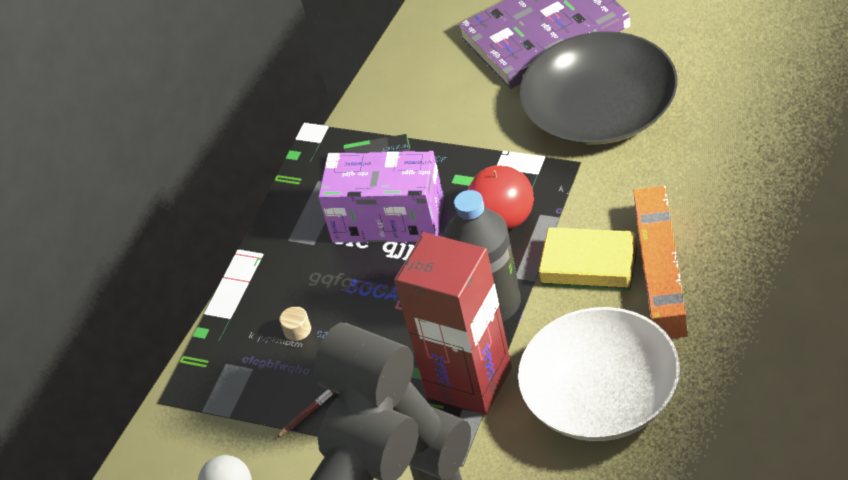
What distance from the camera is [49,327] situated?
7.735ft

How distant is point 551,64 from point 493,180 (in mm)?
249

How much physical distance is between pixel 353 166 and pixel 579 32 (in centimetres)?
37.5

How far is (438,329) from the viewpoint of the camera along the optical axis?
1.842 meters

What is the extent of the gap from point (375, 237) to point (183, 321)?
25.27 inches

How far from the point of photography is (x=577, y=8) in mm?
2300

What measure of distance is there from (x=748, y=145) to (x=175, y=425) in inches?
29.35

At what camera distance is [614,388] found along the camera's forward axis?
75.71 inches

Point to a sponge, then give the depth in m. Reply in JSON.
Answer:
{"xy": [588, 259], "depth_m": 2.015}

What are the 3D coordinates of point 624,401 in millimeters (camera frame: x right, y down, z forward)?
(213, 172, 1910)

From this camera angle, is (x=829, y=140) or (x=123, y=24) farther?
(x=123, y=24)

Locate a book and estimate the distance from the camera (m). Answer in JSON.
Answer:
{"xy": [535, 30], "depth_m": 2.286}

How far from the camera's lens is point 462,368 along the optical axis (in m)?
1.878

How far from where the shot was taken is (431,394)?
76.72 inches

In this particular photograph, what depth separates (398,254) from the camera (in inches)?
82.78

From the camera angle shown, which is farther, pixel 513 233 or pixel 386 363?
pixel 513 233

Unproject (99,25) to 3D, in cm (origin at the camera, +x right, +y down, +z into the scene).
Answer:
(-41.7, -27.6, 230.7)

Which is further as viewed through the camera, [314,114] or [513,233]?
[314,114]

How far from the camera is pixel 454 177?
216.9 cm
